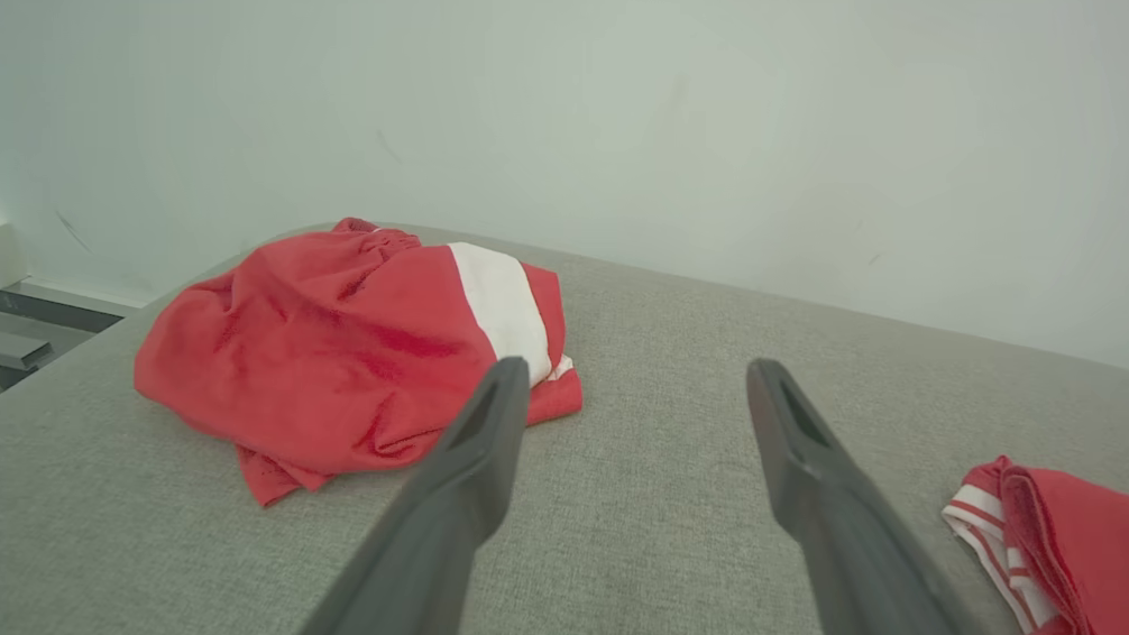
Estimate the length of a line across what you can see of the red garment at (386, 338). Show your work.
Actual size: about 19.0 cm
Opposite edges: (170, 407), (558, 285)
Apparent size = sqrt((558 - 170)^2 + (407 - 285)^2) = 407 px
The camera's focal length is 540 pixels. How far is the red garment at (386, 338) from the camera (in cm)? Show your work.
Distance from the camera = focal length * actual size / apparent size = 540 * 19.0 / 407 = 25.2 cm
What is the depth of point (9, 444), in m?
0.224
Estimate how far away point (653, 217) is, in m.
0.621
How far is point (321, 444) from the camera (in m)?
0.212
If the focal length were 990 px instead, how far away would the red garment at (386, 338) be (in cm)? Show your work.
Distance from the camera = focal length * actual size / apparent size = 990 * 19.0 / 407 = 46.2 cm
